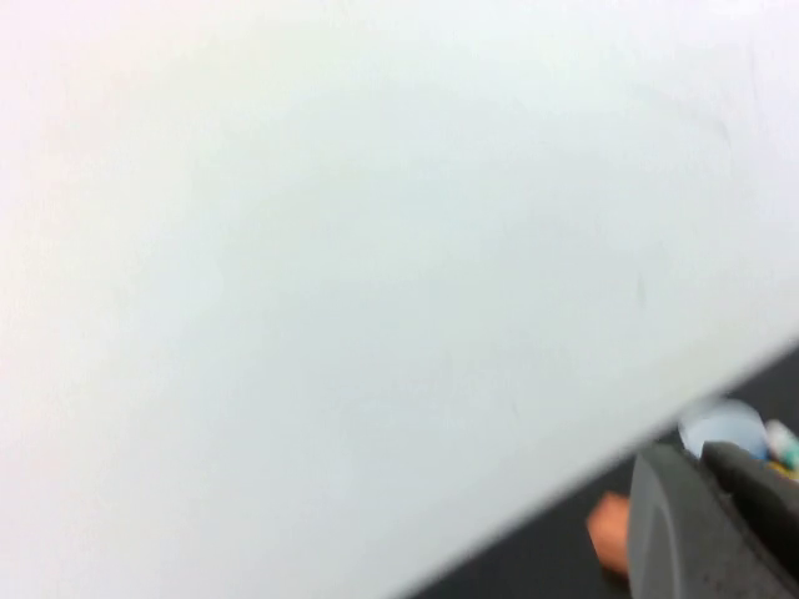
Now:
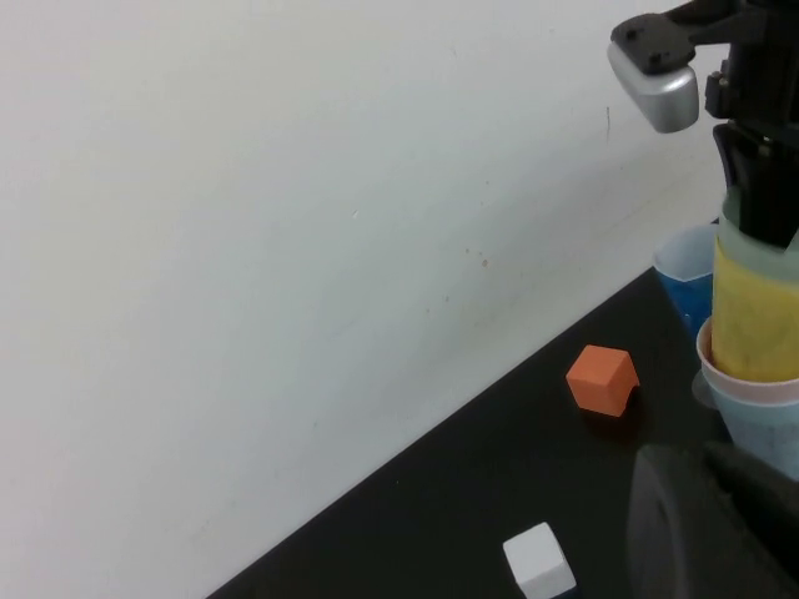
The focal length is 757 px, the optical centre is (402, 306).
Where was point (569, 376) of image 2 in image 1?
[590, 527]
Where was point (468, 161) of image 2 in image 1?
[505, 312]
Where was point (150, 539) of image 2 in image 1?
out of view
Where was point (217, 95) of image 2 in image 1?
[283, 250]
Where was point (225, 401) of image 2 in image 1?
[254, 530]
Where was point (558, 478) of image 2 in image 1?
out of view
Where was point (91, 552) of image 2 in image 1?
out of view
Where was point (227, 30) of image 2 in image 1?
[299, 194]
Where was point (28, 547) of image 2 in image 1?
out of view
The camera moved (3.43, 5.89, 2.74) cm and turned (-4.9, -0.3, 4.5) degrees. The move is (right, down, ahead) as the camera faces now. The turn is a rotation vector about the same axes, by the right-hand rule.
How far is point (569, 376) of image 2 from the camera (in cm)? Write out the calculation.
In image 1: (590, 527)
Lens distortion: small
Corrected for the turn = (590, 527) rotated by (4.9, 0.3, -4.5) degrees = (604, 443)
Disparity in y = 443 − 376 = 67 px
Pixels from centre = 443 − 306 = 137 px
Depth = (focal length × move down − pixels from centre × move ahead) / disparity = (757 × 5.89 − 137 × 2.74) / 67 = (4458.73 − 375.38) / 67 = 4083.35 / 67 = 60.9 cm
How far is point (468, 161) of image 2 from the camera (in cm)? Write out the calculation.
In image 1: (505, 312)
Lens distortion: small
Corrected for the turn = (505, 312) rotated by (4.9, 0.3, -4.5) degrees = (507, 239)
Disparity in y = 239 − 161 = 78 px
Pixels from centre = 239 − 306 = -67 px
Depth = (focal length × move down − pixels from centre × move ahead) / disparity = (757 × 5.89 − (-67) × 2.74) / 78 = (4458.73 − (-183.58)) / 78 = 4642.31 / 78 = 59.5 cm
